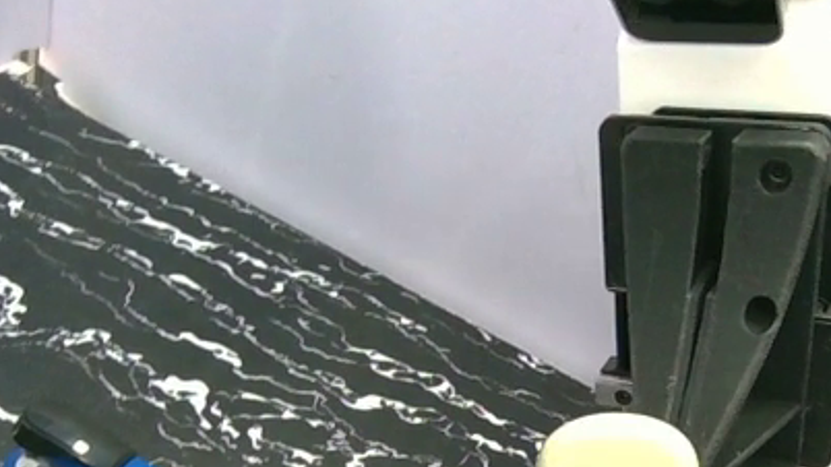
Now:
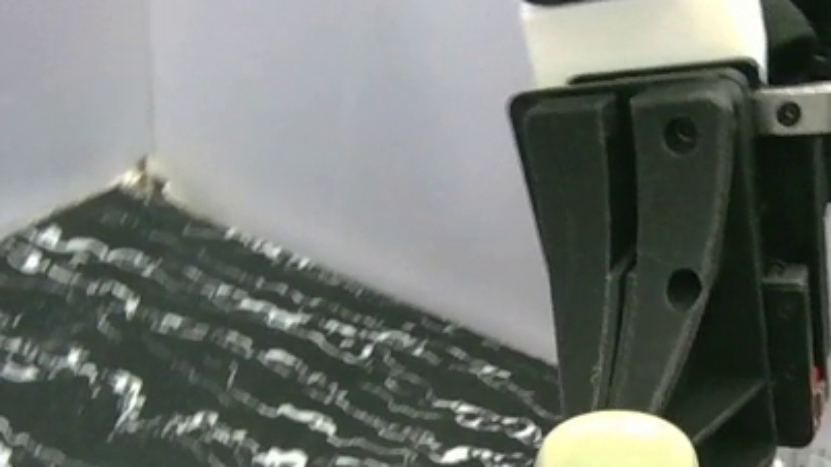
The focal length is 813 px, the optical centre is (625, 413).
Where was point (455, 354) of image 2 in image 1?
[372, 301]
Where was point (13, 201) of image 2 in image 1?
out of view
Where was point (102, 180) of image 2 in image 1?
out of view
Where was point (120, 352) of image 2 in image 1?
[1, 252]
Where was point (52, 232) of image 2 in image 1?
out of view
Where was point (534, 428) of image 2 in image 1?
[448, 386]
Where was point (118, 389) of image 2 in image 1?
out of view
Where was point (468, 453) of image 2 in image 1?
[380, 402]
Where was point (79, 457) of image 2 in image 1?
out of view
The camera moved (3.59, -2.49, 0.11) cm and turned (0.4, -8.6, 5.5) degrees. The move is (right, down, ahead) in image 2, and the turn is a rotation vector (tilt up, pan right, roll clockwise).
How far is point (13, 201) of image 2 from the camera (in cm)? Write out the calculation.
In image 1: out of view, so can't triangulate
Estimated depth ~ 75.2 cm
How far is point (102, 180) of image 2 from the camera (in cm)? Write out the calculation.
In image 1: out of view, so can't triangulate
Estimated depth ~ 84.1 cm
